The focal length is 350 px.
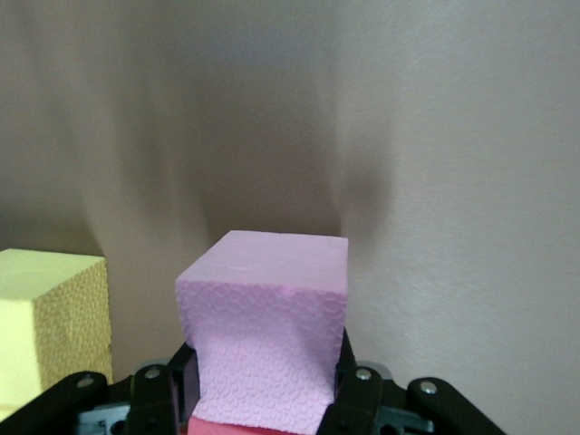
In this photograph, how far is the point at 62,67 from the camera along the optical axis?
0.621 ft

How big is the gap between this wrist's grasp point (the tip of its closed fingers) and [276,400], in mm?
37

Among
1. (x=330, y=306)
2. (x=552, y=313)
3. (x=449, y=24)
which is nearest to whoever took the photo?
(x=330, y=306)

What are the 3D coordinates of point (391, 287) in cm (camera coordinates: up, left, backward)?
(-3.6, -5.3, -19.0)

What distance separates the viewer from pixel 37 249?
22.0cm

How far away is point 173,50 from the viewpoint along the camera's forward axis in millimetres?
179

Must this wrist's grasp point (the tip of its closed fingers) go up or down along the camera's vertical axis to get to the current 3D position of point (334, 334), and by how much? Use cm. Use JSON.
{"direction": "up", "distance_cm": 2.4}

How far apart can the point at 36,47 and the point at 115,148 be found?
6.6cm

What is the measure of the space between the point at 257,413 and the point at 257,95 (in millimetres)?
144

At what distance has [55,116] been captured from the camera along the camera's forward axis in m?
0.196

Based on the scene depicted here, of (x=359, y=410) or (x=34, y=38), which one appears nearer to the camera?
(x=359, y=410)

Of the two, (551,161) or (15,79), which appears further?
(15,79)

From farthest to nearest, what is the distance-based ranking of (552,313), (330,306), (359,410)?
(552,313)
(330,306)
(359,410)

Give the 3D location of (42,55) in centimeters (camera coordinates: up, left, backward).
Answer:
(9.0, 13.6, -18.9)

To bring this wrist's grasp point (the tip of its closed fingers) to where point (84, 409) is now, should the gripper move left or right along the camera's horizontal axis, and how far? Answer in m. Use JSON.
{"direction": "left", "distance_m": 0.049}

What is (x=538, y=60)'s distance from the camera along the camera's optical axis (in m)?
0.156

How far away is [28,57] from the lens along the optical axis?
0.191 meters

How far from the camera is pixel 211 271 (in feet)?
0.411

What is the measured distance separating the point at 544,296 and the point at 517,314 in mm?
16

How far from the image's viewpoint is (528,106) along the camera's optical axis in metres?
0.160

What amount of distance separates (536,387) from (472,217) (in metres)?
0.104

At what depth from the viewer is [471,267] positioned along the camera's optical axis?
18.1 cm

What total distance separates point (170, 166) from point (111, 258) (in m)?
0.071

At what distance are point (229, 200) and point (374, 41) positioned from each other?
0.352 feet

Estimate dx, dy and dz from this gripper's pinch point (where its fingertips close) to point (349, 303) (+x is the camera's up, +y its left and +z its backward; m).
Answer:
(0.017, -0.042, -0.032)

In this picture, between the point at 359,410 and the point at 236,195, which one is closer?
the point at 359,410

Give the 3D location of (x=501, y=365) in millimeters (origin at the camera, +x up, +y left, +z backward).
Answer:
(-79, -114, -191)
